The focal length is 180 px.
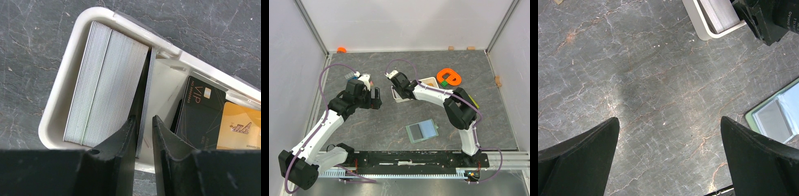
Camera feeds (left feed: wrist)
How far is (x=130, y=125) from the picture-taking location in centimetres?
11.6

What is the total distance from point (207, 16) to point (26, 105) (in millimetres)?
201

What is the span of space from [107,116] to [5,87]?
101 mm

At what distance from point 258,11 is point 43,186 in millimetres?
257

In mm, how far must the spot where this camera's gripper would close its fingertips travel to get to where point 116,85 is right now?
41

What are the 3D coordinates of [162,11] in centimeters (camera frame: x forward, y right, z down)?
(17.3, 3.2, -8.6)

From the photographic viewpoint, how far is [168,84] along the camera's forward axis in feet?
0.617

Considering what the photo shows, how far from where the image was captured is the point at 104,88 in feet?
0.409

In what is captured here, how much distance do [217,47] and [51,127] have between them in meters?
0.184

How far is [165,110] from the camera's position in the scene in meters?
0.197

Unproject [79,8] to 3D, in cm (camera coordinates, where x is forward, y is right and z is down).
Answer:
(15.9, -4.5, -7.9)

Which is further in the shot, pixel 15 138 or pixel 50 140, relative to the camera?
pixel 15 138

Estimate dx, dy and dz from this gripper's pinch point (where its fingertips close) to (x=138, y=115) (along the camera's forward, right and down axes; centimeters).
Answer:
(-1.2, -0.5, -0.4)

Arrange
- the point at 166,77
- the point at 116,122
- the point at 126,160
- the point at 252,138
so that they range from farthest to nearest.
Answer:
the point at 252,138, the point at 166,77, the point at 116,122, the point at 126,160

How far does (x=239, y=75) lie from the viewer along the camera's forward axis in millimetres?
207

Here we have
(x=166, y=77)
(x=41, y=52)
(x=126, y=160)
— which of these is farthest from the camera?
(x=166, y=77)

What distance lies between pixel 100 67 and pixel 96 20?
29mm

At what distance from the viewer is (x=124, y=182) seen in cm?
7.1

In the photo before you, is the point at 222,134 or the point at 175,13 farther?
the point at 222,134

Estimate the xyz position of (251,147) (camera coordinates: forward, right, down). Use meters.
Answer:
(0.217, 0.159, 0.065)

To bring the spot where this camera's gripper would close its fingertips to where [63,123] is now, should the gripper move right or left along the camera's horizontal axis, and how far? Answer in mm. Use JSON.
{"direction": "left", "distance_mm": 58}

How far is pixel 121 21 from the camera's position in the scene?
4.38 inches

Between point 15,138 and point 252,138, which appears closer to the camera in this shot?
point 15,138

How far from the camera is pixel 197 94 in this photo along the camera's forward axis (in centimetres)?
18.5

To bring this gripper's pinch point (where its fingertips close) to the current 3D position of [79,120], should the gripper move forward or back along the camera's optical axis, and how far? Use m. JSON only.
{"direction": "back", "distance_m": 0.022}

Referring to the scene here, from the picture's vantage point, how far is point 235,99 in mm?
203

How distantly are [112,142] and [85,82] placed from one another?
0.050 meters
